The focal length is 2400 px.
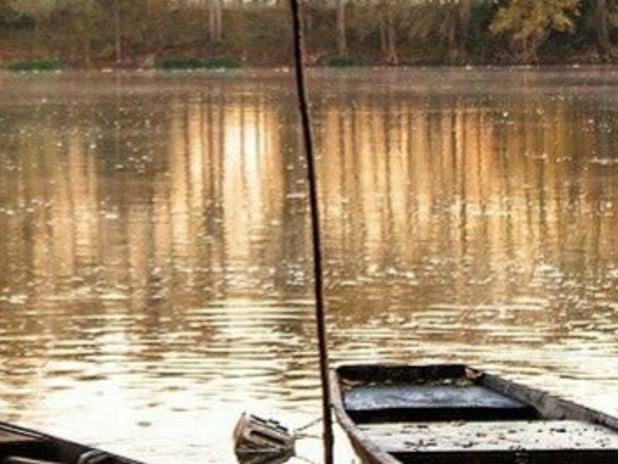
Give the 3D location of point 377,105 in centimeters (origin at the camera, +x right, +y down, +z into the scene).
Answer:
(149, -283, 5438)

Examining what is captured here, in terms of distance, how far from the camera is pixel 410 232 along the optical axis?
2728 cm

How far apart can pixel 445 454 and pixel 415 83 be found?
186 ft

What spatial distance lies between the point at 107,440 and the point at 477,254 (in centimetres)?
1056

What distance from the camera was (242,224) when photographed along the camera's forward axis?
27.8 meters

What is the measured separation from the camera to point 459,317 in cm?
2058

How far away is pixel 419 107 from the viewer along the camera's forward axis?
175 feet

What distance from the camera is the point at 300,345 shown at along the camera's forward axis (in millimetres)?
18896

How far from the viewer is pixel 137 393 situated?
1666cm

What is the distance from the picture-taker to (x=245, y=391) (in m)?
16.8

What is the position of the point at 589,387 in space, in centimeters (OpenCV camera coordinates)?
(192, 108, 1704)

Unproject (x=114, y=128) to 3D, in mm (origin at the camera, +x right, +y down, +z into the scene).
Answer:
(-3708, -1966, 45692)

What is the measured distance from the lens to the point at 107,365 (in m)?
17.9

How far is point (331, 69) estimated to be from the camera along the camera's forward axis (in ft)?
258

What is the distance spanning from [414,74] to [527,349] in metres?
57.3
